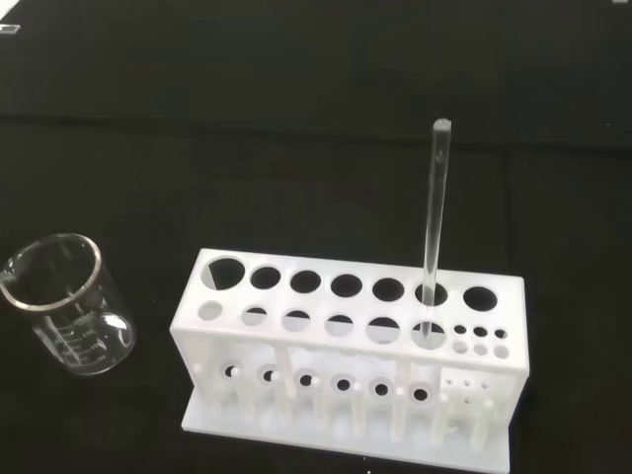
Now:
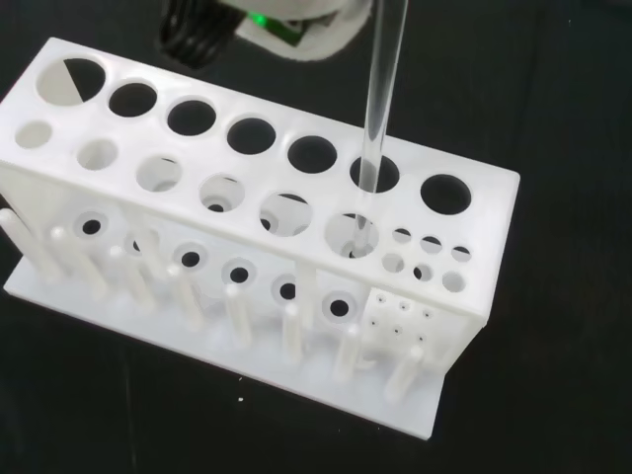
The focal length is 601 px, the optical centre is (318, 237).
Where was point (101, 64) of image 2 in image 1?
[238, 259]
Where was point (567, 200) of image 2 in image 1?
[560, 288]
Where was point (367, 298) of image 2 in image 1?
[440, 382]
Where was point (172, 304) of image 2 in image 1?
[303, 414]
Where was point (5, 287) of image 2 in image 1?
[182, 426]
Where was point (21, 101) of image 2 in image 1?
[195, 292]
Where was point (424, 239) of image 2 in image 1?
[474, 329]
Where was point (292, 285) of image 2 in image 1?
[383, 385]
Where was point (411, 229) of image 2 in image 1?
[464, 324]
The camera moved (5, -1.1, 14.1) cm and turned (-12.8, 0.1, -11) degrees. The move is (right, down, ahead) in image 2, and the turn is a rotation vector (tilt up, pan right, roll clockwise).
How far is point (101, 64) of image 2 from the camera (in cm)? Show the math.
Match in image 1: (238, 259)
Lens distortion: small
Without the rotation = (238, 259) rotated by (12.8, -0.1, 11) degrees = (246, 108)
Shift in x = 246 - 101 = 145 px
Pixels from centre = 246 - 318 = -72 px
Depth = (focal length × move right - pixels from centre × move ahead) / shift = (601 × 5 - (-72) × 14.1) / 145 = (3005 - (-1015.2)) / 145 = 4020.2 / 145 = 27.7 cm
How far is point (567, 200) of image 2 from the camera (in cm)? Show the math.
Match in image 1: (560, 288)
Lens distortion: small
Without the rotation = (560, 288) rotated by (12.8, -0.1, 11) degrees = (557, 199)
Shift in x = 557 - 567 = -10 px
Pixels from centre = 557 - 318 = 239 px
Depth = (focal length × move right - pixels from centre × move ahead) / shift = (601 × 5 - 239 × 14.1) / (-10) = (3005 - 3369.9) / (-10) = -364.9 / (-10) = 36.5 cm
